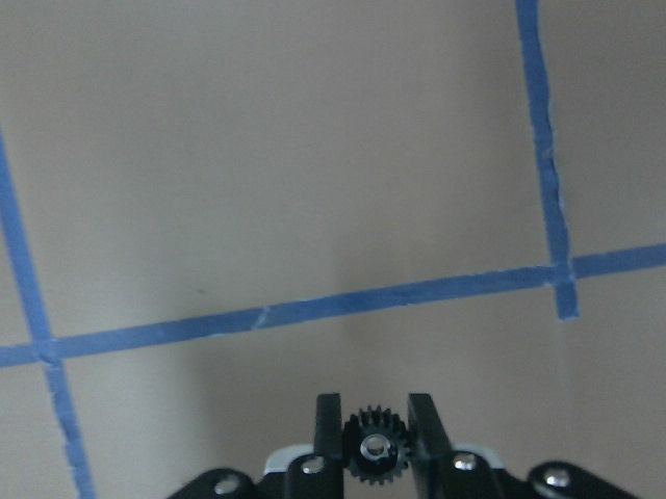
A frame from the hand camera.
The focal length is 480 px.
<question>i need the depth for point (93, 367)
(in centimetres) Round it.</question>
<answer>24 centimeters</answer>
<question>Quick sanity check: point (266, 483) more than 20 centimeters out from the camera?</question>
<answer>No</answer>
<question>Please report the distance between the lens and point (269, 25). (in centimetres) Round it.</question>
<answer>22 centimeters</answer>
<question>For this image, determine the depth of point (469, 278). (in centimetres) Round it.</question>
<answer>23 centimeters</answer>
